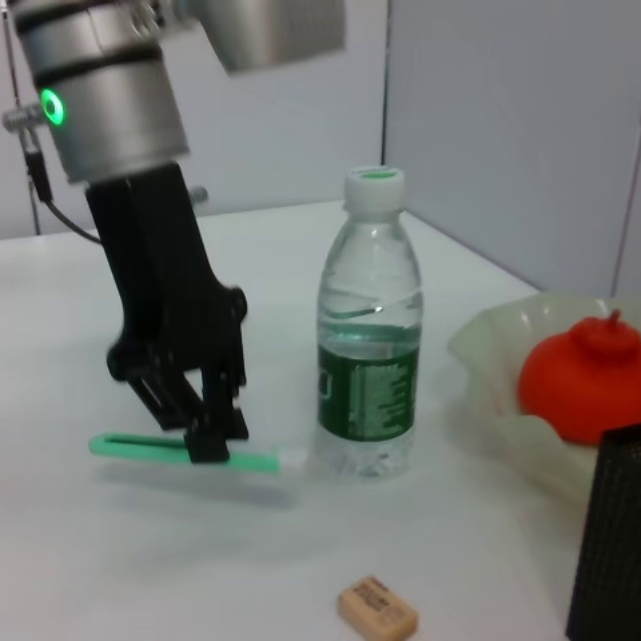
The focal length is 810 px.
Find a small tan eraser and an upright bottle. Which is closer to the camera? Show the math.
Small tan eraser: at (378, 609), depth: about 37.0 cm
Upright bottle: at (367, 326), depth: about 43.5 cm
Comparison: 37.0 < 43.5
Closer: small tan eraser
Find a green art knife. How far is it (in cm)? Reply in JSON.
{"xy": [162, 453], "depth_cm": 43.3}
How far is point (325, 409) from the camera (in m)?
0.47
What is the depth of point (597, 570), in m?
0.34
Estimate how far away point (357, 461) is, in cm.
46.9
